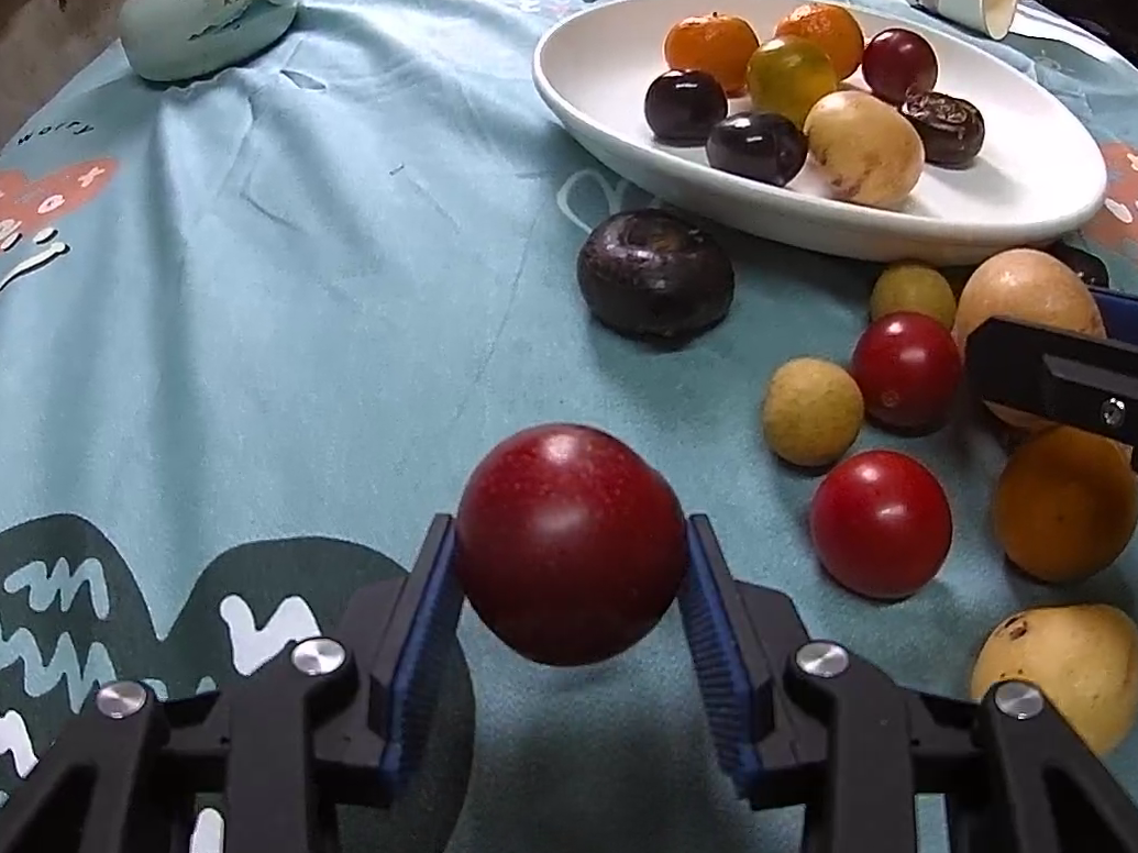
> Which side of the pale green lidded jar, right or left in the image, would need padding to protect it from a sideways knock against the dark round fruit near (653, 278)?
Right.
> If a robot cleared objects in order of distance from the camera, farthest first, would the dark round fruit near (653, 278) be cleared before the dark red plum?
Yes.
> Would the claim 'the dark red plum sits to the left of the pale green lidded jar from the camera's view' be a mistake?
Yes.
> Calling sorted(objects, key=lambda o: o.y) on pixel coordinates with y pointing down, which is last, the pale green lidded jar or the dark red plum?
The dark red plum.
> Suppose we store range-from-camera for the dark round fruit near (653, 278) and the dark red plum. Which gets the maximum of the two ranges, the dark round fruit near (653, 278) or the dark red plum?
The dark round fruit.
